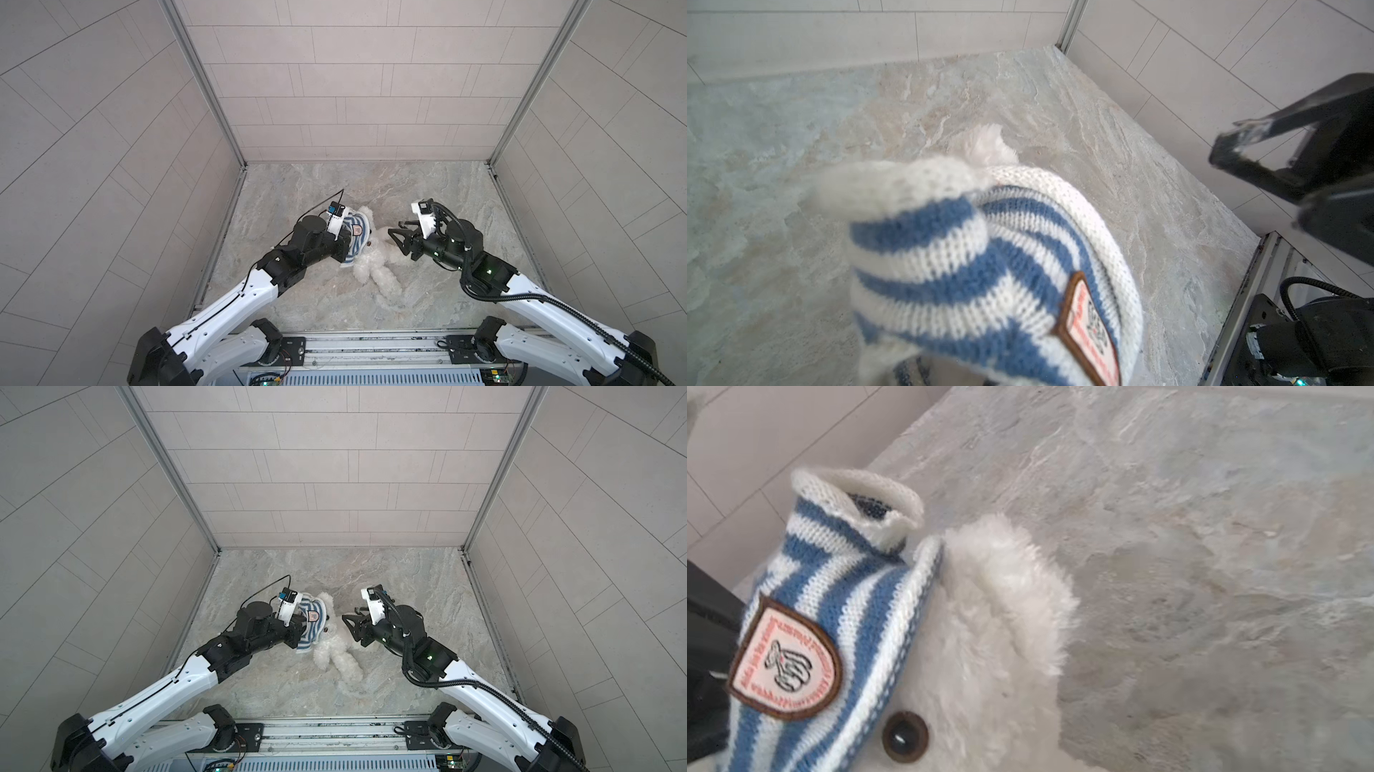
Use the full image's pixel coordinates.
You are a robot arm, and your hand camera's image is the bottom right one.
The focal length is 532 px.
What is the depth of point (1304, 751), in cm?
32.3
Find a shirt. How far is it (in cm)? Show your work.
Location: (830, 656)
Edge pixels: (732, 668), (878, 721)
Span in the image = √((878 − 732)² + (721 − 668)²) = 155 px
True span ≈ 5.2 cm
Depth = focal length × true span ÷ span in the image = 532 × 5.2 ÷ 155 = 17.8 cm
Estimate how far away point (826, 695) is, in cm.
17.2
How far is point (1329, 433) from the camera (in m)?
0.483
